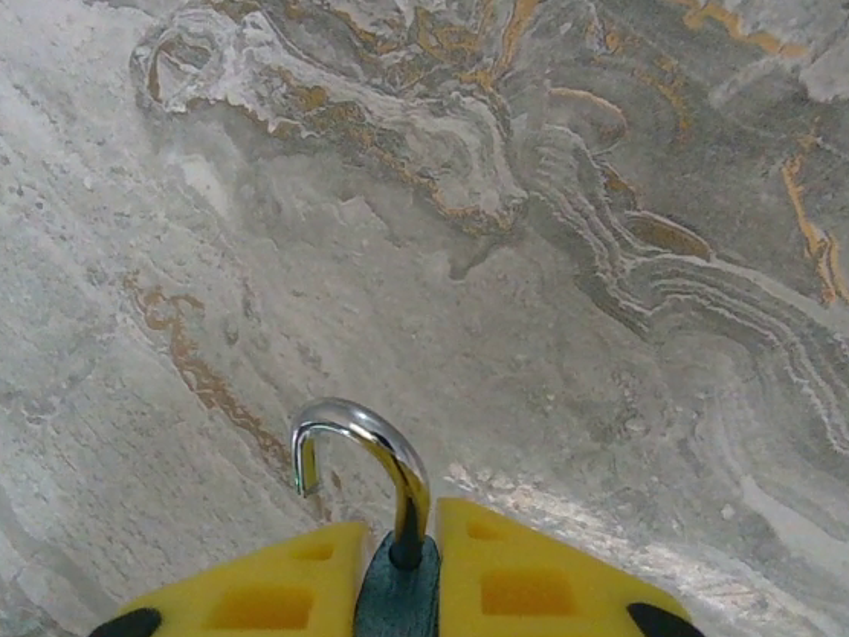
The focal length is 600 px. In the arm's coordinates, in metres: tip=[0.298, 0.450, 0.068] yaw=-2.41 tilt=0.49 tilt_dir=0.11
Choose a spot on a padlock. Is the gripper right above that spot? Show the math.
Padlock: pixel (396, 613)
Spot straight below the gripper: (473, 437)
Offset right in the image ≈ 0.009 m (measured in the arm's xy plane; from this camera angle, the point appears left of the landing spot)
Offset up in the image ≈ 0.003 m
Image right, in the arm's axes = (cos(yaw), sin(yaw)) = (cos(-2.41), sin(-2.41)) = (-0.744, -0.668)
Image up, in the arm's axes = (-sin(yaw), cos(yaw)) = (0.668, -0.744)
Move = offset right × image right + offset up × image up = 0.009 × (-0.744, -0.668) + 0.003 × (0.668, -0.744) = (-0.005, -0.008) m
Goal = tip + move = (0.298, 0.450) + (-0.005, -0.008) = (0.293, 0.442) m
Length of the move = √((-0.005)² + (-0.008)²) = 0.009 m
Lined up (within 0.02 m)? 0.009 < 0.02, so yes
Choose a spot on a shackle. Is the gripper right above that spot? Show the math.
Shackle: pixel (377, 434)
Spot straight below the gripper: (473, 437)
Offset right in the image ≈ 0.004 m
Offset up in the image ≈ 0.022 m
Image right, in the arm's axes = (cos(yaw), sin(yaw)) = (cos(-2.41), sin(-2.41)) = (-0.744, -0.668)
Image up, in the arm's axes = (-sin(yaw), cos(yaw)) = (0.668, -0.744)
Move = offset right × image right + offset up × image up = 0.004 × (-0.744, -0.668) + 0.022 × (0.668, -0.744) = (0.012, -0.019) m
Goal = tip + move = (0.298, 0.450) + (0.012, -0.019) = (0.310, 0.431) m
Length of the move = √(0.012² + (-0.019)²) = 0.022 m
Lined up (within 0.02 m)? 0.022 ≥ 0.02, so no
